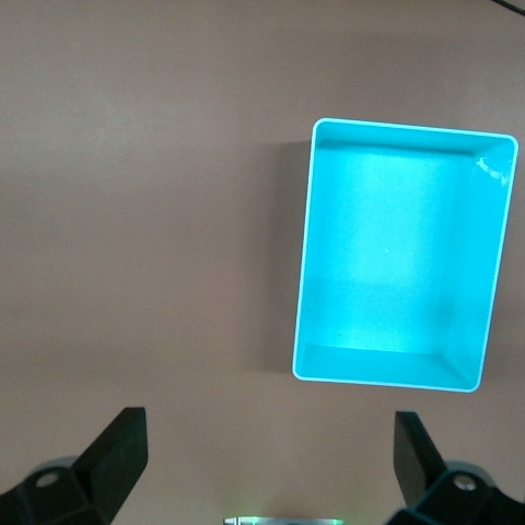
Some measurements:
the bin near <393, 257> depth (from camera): 24.2 in
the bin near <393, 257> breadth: 10.3 in
